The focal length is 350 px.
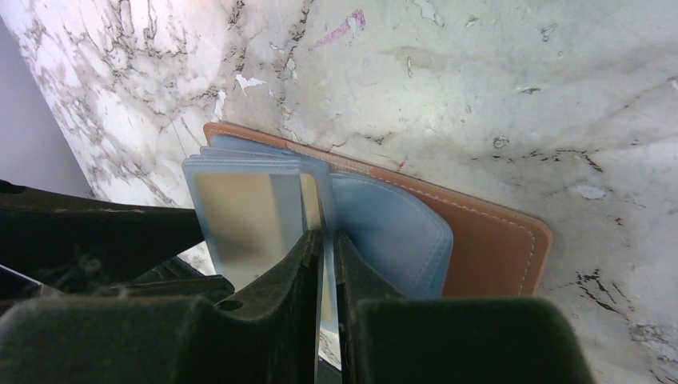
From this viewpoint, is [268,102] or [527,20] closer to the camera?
[527,20]

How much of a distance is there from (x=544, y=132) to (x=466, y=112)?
1.9 cm

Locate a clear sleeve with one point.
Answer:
(384, 232)

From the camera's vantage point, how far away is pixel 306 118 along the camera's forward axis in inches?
5.31

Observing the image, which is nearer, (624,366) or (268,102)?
(624,366)

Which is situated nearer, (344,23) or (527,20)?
(527,20)

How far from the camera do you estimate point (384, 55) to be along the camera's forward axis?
0.101 m

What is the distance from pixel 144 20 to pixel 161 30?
0.017 meters

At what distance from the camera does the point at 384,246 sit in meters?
0.131

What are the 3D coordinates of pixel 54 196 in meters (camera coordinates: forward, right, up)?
(0.140, -0.117, -0.001)

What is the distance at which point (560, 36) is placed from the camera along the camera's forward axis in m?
0.072

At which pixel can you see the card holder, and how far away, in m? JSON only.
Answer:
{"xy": [496, 240], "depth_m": 0.101}

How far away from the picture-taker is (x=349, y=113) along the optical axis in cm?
11.9

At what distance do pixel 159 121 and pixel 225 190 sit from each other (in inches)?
4.54

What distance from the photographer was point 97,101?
12.08 inches

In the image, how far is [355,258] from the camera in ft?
0.351

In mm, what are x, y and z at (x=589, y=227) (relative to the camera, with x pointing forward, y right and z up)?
(84, 61, -8)

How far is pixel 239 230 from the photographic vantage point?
0.165 meters

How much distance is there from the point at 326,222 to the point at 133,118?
0.207 metres
